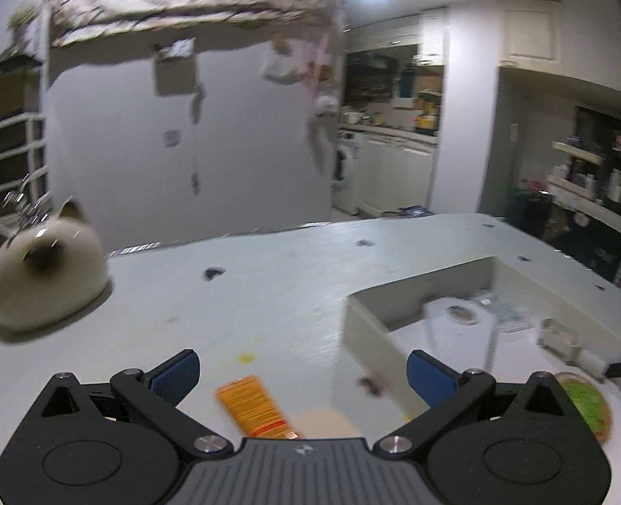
Query: Say which is nearer to the lens: pixel (492, 305) or the orange packet near (256, 408).
Result: the orange packet near (256, 408)
Query: Distance from pixel (492, 305) to the table near (220, 301)?
Result: 35.4 centimeters
Query: Camera distance of the table near (220, 301)?
Result: 34.6 centimeters
Query: does pixel (155, 303) exceed 60 centimeters in distance from the camera
Return a boolean.
Result: false
Query: What's the camera's distance to pixel (111, 150)?
Result: 89.1 centimeters
